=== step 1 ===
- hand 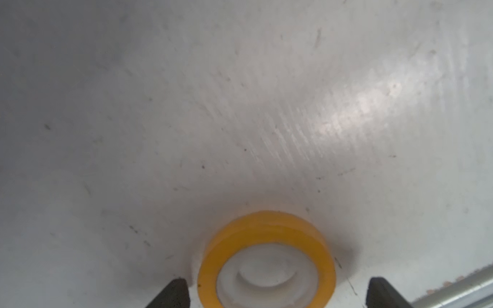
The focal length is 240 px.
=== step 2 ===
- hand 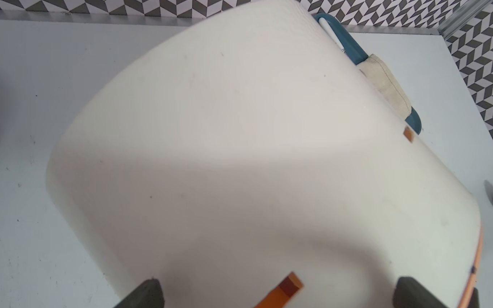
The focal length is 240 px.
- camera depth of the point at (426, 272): 99 millimeters
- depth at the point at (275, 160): 103 millimeters
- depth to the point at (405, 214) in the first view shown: 92 millimeters
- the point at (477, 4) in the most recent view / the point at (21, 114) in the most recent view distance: 926 millimeters
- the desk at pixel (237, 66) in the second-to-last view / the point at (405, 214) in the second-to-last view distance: 82 millimeters
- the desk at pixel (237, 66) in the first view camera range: 73 millimeters
